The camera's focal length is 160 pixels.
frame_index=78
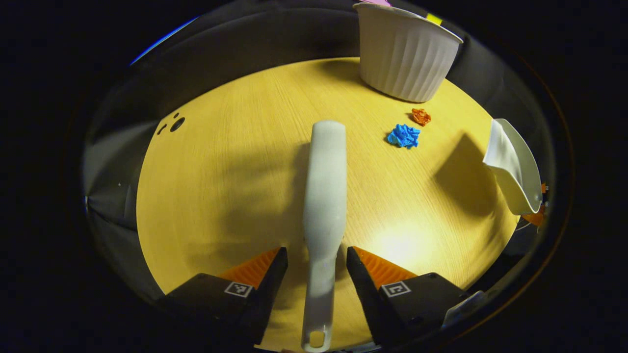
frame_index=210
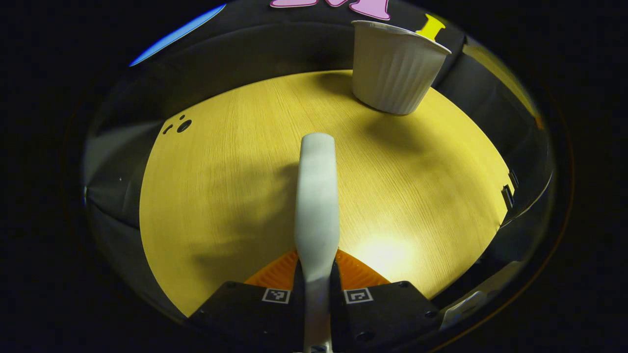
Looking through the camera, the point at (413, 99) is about 215 mm away.
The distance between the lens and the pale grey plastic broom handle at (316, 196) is 111 mm.
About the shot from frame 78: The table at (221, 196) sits 186 mm from the camera.
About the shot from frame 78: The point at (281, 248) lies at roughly 135 mm from the camera.
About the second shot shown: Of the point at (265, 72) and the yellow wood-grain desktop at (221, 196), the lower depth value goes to the yellow wood-grain desktop at (221, 196).
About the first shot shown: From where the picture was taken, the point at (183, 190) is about 191 mm away.
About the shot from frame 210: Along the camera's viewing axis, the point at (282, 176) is 204 mm out.
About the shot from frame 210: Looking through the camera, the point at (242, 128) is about 249 mm away.
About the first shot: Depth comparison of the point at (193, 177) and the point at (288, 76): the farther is the point at (288, 76).
